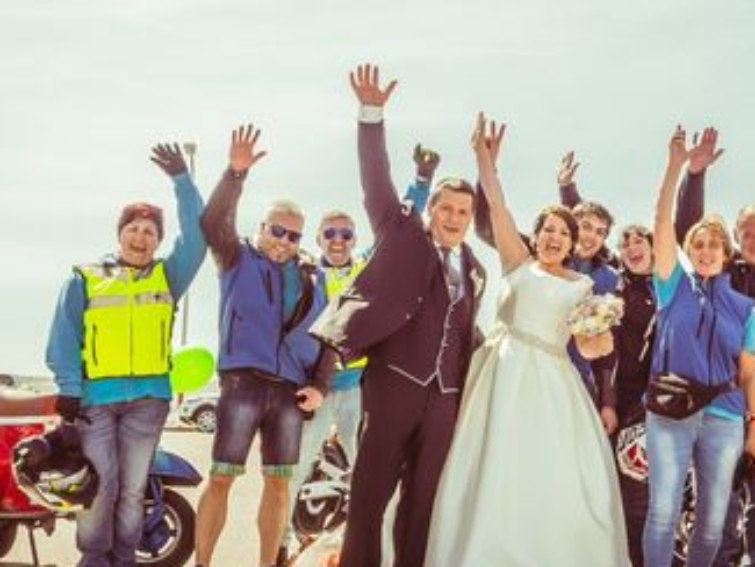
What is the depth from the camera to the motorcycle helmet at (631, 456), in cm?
698.8
